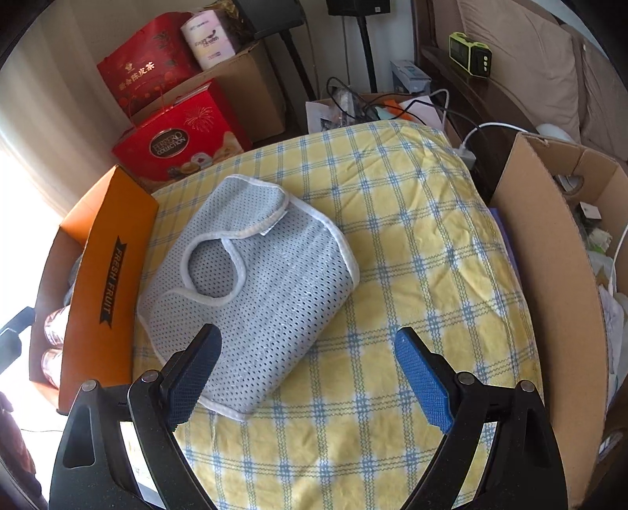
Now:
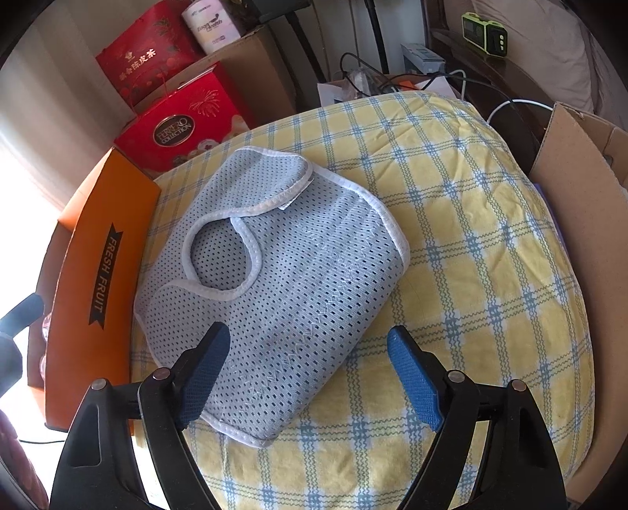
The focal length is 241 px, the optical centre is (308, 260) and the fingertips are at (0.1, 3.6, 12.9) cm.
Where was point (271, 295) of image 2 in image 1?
[252, 303]
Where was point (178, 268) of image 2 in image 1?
[178, 278]
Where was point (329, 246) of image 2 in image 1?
[297, 266]
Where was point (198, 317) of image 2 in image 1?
[195, 319]
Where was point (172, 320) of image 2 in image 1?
[173, 321]
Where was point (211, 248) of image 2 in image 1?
[205, 262]
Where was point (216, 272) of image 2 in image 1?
[209, 283]
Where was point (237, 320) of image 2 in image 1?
[226, 321]
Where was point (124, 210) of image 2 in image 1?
[127, 223]
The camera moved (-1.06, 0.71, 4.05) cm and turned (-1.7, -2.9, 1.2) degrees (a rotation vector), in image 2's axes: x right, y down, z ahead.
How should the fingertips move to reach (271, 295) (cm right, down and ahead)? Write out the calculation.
Same point in image 1: (252, 303)
Lens distortion: small
Without the rotation = (252, 303) rotated by (1.7, 2.9, -1.2) degrees = (266, 296)
Parallax in x = 266 - 271 = -5 px, too small to triangulate
Estimated depth: about 13.7 cm
Right of the camera = (x - centre x) * depth / focal length = (271 - 308) * 13.7 / 241 = -2.1 cm
Down from the camera = (y - centre y) * depth / focal length = (295 - 260) * 13.7 / 241 = 2.0 cm
From the fingertips = (right, down, depth) - fingertips = (-2.1, 2.0, 13.7) - (0.1, 3.6, 12.9) = (-2.2, -1.6, 0.8) cm
Between the fingers? maybe
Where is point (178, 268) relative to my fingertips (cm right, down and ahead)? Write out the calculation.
Same point in image 1: (178, 278)
Lens distortion: too large to triangulate
Estimated depth: about 16.6 cm
Right of the camera: about -9.9 cm
Down from the camera: about 0.6 cm
From the fingertips = (right, down, depth) - fingertips = (-9.9, 0.6, 16.6) - (0.1, 3.6, 12.9) = (-10.0, -3.0, 3.7) cm
Between the fingers? no
